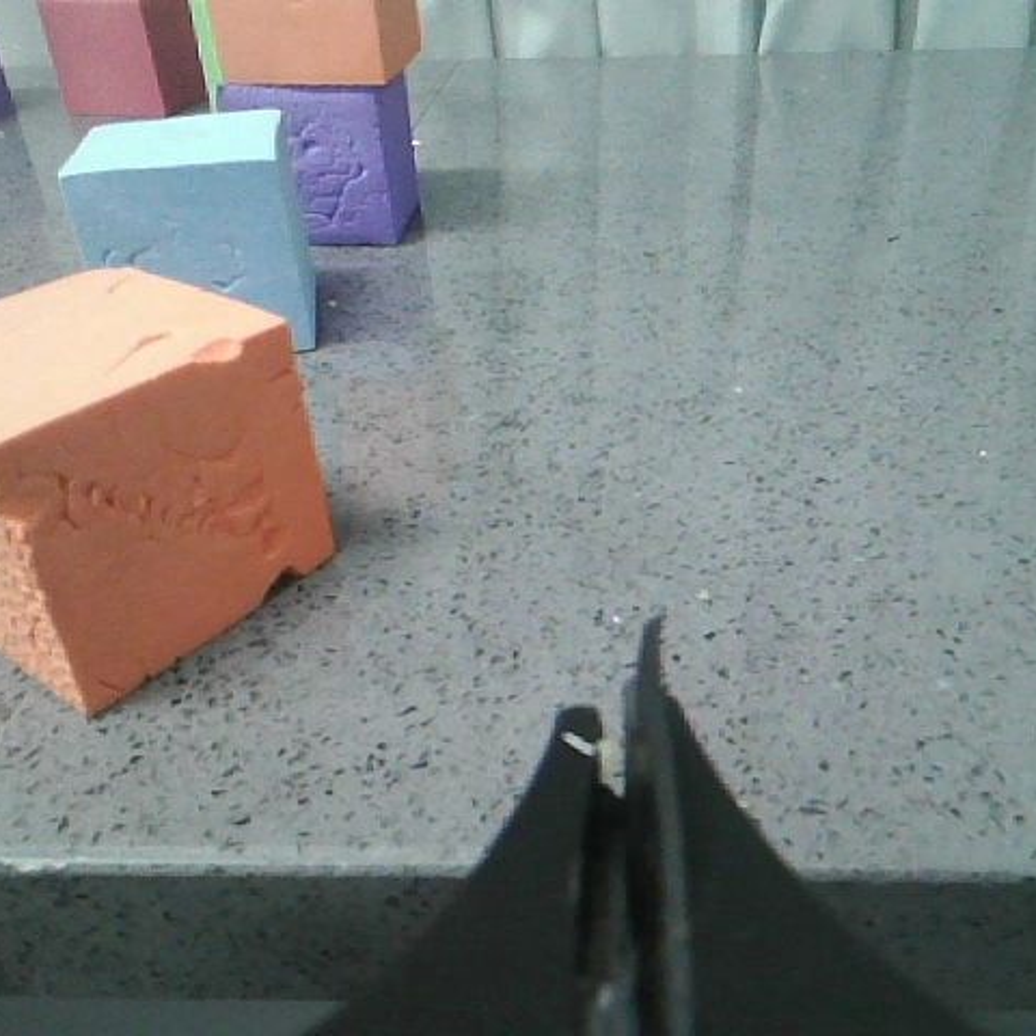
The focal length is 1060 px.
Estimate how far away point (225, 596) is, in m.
0.22
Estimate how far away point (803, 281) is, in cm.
37.6
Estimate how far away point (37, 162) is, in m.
0.52
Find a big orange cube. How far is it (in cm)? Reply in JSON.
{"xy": [121, 486], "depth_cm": 19.3}
